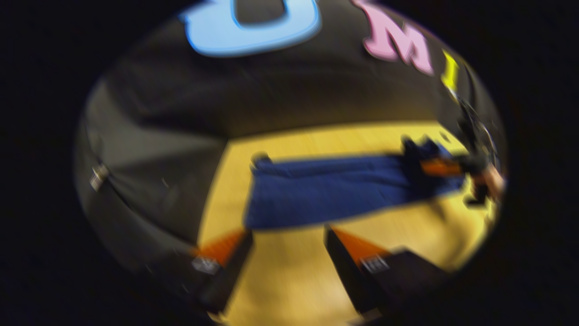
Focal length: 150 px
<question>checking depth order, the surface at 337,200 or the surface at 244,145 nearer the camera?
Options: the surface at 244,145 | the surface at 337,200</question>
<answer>the surface at 337,200</answer>
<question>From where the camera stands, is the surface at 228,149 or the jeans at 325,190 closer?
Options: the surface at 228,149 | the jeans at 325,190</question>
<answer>the jeans at 325,190</answer>
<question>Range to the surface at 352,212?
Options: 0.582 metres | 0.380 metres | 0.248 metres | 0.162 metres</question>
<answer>0.248 metres</answer>
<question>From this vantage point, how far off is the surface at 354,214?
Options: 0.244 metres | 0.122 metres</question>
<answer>0.244 metres</answer>
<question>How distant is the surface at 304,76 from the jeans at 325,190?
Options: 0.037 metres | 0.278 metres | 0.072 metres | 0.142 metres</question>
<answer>0.278 metres</answer>
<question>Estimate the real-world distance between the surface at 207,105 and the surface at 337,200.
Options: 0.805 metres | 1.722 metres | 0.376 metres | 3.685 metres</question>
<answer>0.376 metres</answer>
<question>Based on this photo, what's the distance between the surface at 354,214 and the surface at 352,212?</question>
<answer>0.007 metres</answer>
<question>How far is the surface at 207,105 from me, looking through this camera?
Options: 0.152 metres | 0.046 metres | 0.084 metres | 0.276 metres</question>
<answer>0.276 metres</answer>
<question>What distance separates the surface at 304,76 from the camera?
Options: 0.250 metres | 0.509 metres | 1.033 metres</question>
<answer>0.250 metres</answer>
